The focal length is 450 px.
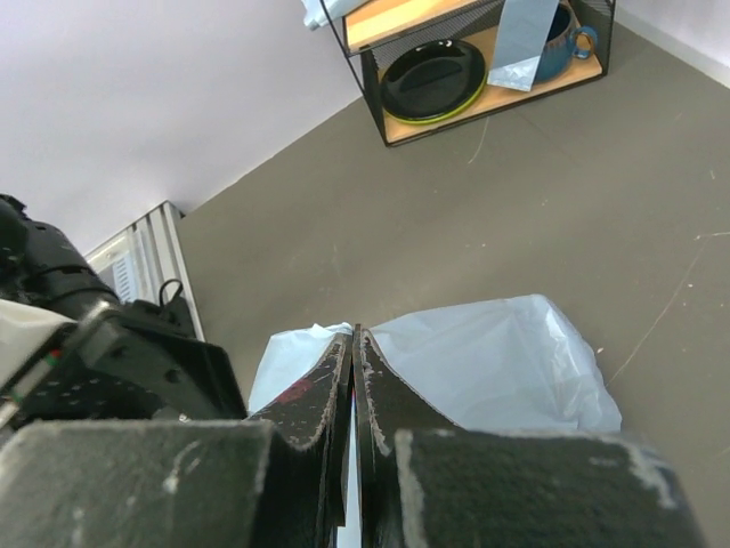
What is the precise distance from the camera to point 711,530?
0.35 meters

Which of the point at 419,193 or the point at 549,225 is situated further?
the point at 419,193

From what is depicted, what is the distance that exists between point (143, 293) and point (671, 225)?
28.05 inches

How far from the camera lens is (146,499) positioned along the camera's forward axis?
3.0cm

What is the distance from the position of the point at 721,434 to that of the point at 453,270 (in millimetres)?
287

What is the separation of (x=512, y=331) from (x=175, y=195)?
1.955 feet

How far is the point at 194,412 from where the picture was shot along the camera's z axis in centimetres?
24.8

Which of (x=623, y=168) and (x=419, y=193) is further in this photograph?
(x=419, y=193)

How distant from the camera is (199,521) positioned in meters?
0.03

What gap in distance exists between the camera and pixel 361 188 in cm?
63.3

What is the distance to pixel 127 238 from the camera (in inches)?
30.46

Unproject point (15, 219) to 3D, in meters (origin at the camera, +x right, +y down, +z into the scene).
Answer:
(-0.186, -0.031, 0.235)

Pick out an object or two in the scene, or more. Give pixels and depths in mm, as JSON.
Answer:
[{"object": "blue mug", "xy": [566, 33], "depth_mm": 522}, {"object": "black plate", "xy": [434, 78], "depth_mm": 628}]

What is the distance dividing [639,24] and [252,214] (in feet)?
1.96

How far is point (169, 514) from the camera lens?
0.03 m

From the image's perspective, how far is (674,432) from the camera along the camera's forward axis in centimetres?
38.5

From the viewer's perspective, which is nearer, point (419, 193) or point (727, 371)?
point (727, 371)

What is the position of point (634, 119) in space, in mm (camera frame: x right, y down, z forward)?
(322, -189, 527)
